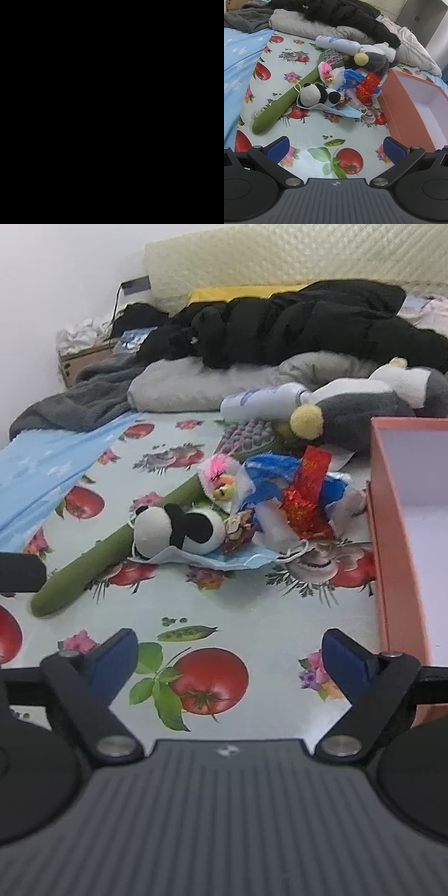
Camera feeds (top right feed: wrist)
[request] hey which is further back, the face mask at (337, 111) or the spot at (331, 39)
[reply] Probably the spot at (331, 39).
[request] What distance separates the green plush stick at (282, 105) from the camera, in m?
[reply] About 0.347 meters.
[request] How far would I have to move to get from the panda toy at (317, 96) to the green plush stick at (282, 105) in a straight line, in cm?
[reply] Roughly 9.6 centimeters.
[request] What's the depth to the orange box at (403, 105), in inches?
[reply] Estimated at 15.6 inches.
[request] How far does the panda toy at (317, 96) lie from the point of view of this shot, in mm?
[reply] 382 millimeters, roughly.
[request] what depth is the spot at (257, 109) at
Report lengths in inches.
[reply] 12.8 inches, roughly.
